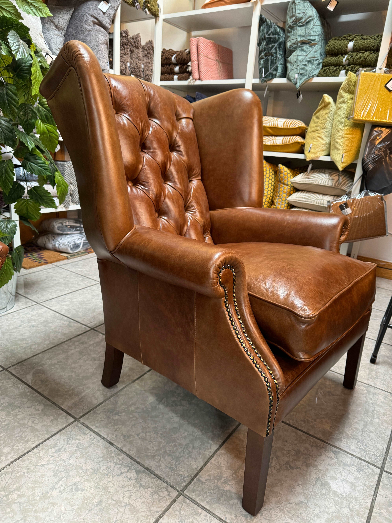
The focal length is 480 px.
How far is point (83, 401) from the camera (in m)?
1.767
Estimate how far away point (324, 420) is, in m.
1.747
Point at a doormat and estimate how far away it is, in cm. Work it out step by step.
Position in the image: (44, 256)
Edge pixels: (24, 257), (93, 252)
Size in pixels = √((93 - 24)² + (257 - 252)²) = 69 px
Actual size ≈ 42.7 cm
Depth = focal length · actual size / size in pixels = 480 · 42.7 / 69 = 297.0 cm
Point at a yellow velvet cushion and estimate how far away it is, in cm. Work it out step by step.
Position in the image: (345, 127)
Edge pixels: (341, 170), (348, 71)
Size in pixels = √((348 - 341)² + (170 - 71)²) = 99 px
Actual size ≈ 55.0 cm
Depth = focal length · actual size / size in pixels = 480 · 55.0 / 99 = 266.7 cm
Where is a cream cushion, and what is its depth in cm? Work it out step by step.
Position in the image: (324, 181)
Edge pixels: (291, 181), (352, 182)
Size in pixels = √((352 - 291)² + (182 - 181)²) = 61 px
Actual size ≈ 36.1 cm
Depth = focal length · actual size / size in pixels = 480 · 36.1 / 61 = 284.1 cm
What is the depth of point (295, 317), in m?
1.417
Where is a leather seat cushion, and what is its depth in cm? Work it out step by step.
Position in the image: (304, 295)
Edge pixels: (221, 246), (362, 314)
Size in pixels = √((362 - 221)² + (314 - 246)²) = 157 px
Actual size ≈ 48.8 cm
Depth = focal length · actual size / size in pixels = 480 · 48.8 / 157 = 149.2 cm
